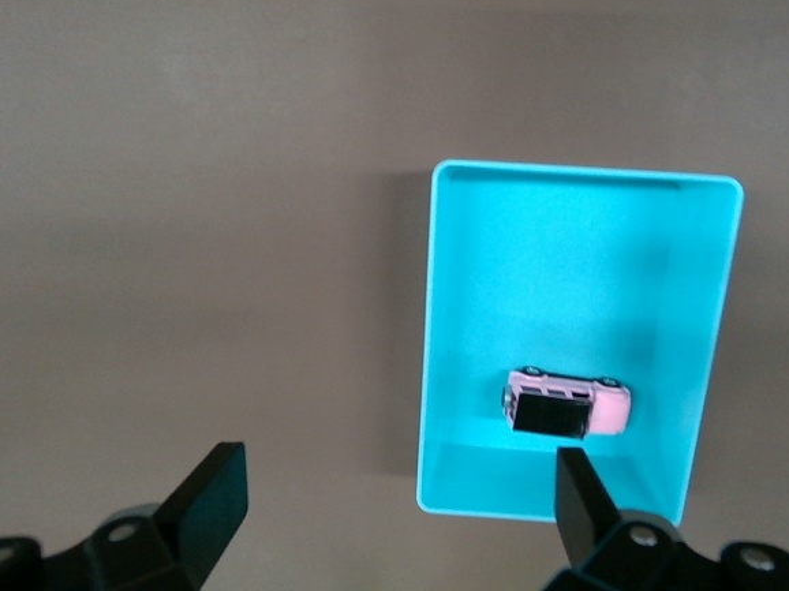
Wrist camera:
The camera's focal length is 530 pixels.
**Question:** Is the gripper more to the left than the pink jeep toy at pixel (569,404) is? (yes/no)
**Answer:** Yes

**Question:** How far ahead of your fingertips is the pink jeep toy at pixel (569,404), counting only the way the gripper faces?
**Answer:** 330 millimetres

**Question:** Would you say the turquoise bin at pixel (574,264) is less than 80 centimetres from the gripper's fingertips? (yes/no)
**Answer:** Yes

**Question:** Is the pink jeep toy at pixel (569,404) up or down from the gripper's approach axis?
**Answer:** Down

